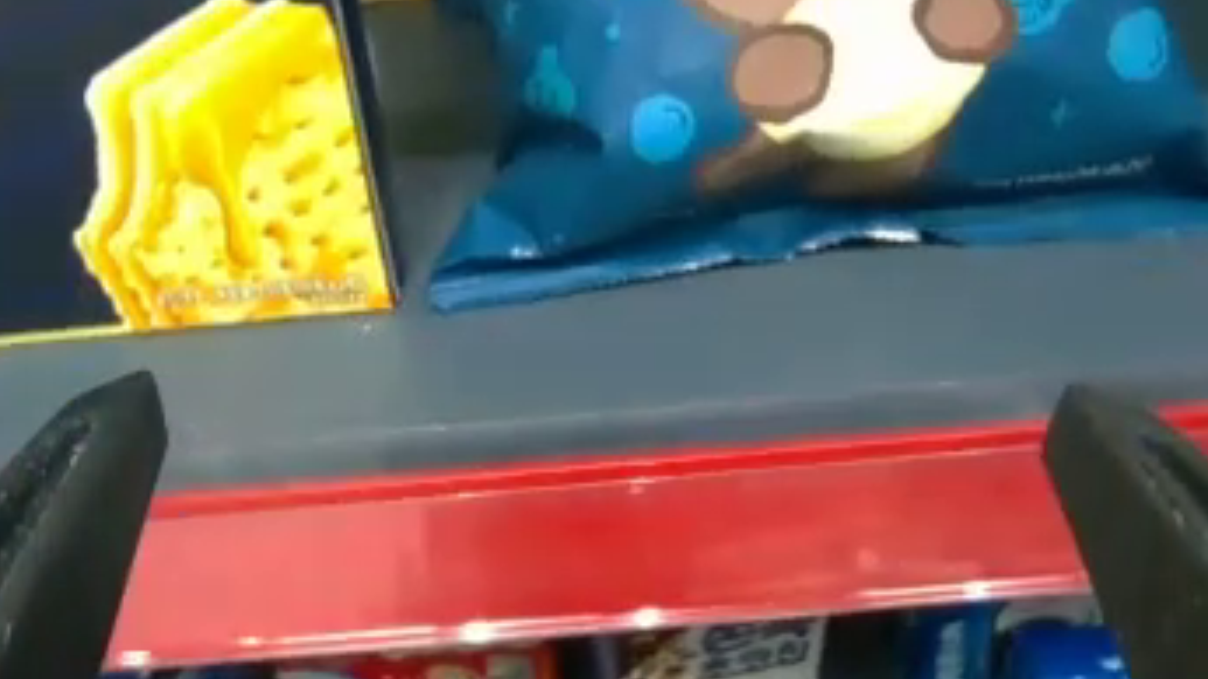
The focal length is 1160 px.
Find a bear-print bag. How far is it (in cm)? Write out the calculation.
Pixel: (838, 47)
Edges: (498, 73), (1185, 73)
Apparent size = 1185 - 498 = 687 px
Actual size ~ 16.0 cm
Depth = focal length * actual size / apparent size = 1160 * 16.0 / 687 = 27.0 cm
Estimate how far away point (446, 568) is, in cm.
25.9
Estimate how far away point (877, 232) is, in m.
0.291
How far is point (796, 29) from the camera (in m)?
0.254
